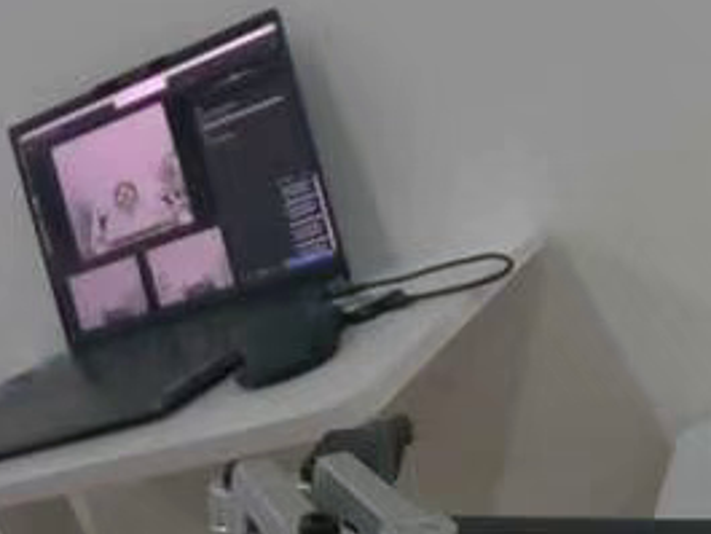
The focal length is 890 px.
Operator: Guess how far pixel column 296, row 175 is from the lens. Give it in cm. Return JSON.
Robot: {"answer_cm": 83.0}
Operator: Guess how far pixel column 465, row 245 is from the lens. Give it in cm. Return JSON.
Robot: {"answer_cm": 79.2}
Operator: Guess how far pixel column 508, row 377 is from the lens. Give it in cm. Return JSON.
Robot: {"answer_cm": 80.8}
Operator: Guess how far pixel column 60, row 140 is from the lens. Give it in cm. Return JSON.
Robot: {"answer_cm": 96.9}
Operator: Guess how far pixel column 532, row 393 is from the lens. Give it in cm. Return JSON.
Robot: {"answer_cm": 80.1}
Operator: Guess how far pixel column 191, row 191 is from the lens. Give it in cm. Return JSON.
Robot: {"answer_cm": 89.3}
